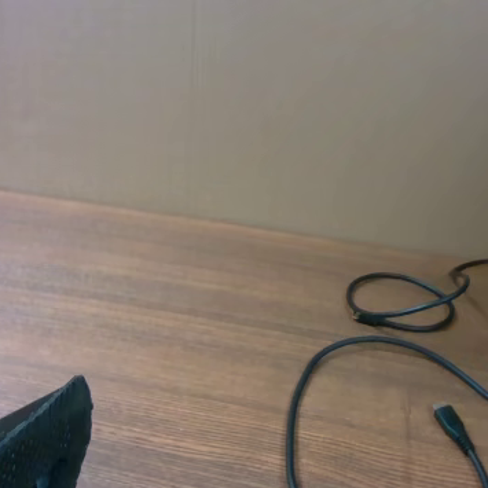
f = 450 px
how far forward must the claw go to be level with the small connector at x=451, y=424
(in inches) Leave out the unit.
Answer:
7.1
Tell me how to nudge the arm so it's aiming right at the small connector at x=451, y=424. (in inches) Leave out the unit. Count right and down as positive.
Answer:
+4.3, +7.5
